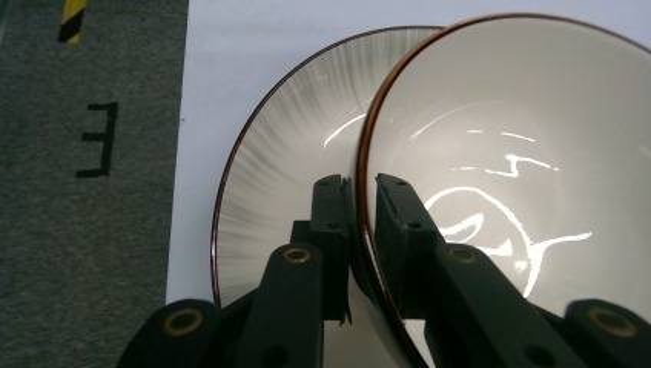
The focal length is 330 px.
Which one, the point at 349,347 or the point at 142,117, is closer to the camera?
the point at 349,347

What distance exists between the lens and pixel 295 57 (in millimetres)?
169

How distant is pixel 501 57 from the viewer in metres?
0.09

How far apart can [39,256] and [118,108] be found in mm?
383

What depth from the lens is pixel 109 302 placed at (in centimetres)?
69.3

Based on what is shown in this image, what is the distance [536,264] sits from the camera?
111 millimetres

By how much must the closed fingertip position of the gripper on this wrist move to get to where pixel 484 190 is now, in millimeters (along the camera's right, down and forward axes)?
(45, -5, 0)

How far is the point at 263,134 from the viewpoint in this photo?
121 millimetres

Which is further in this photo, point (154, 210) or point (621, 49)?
point (154, 210)

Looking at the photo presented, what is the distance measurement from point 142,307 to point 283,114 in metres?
0.73

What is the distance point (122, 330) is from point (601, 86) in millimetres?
836

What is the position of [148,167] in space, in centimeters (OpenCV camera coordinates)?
(-42.5, -3.9, 79.4)

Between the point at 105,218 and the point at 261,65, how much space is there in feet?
2.49

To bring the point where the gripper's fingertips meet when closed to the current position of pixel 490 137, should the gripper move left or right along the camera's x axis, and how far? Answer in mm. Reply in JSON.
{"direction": "right", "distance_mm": 43}

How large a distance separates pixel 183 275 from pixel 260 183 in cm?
4.8

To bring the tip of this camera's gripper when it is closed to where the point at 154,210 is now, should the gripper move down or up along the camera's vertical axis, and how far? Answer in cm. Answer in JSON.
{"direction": "down", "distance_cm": 5.3}

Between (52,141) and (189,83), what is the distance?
86.9cm

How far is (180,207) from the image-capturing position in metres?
0.14

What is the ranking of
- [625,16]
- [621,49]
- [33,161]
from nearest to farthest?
[621,49]
[625,16]
[33,161]

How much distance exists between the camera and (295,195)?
13.4 cm

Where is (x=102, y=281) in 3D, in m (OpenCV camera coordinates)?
(-0.477, 0.207, 0.705)

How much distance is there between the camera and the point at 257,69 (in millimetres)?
164

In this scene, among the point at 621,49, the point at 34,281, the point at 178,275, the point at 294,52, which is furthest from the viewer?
the point at 34,281

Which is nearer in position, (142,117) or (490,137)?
(490,137)

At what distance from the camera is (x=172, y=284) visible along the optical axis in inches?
5.03

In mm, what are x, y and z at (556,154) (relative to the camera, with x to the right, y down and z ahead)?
(72, -9, 103)

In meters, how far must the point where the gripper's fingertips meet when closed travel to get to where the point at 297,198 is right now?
0.03
